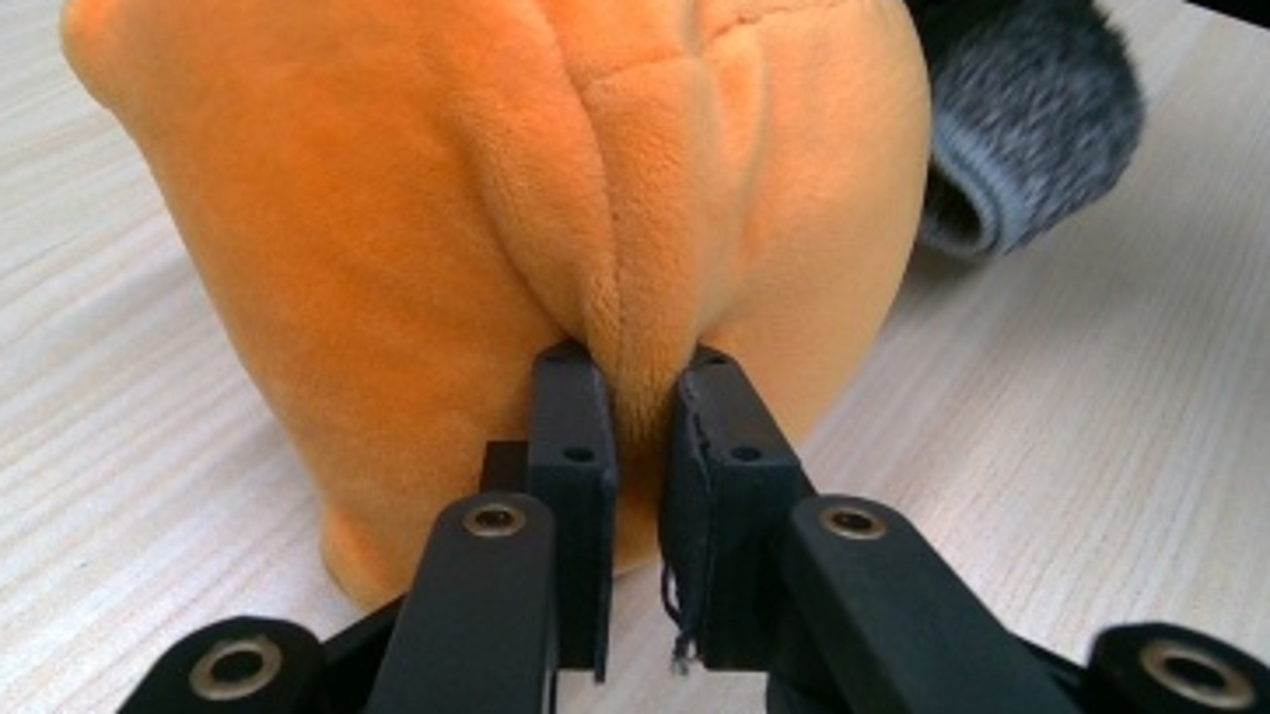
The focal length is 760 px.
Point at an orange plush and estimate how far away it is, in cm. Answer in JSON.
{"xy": [523, 194], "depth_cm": 8.2}
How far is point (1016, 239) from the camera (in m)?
0.16
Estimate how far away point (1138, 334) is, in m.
0.20
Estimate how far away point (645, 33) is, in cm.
8.1
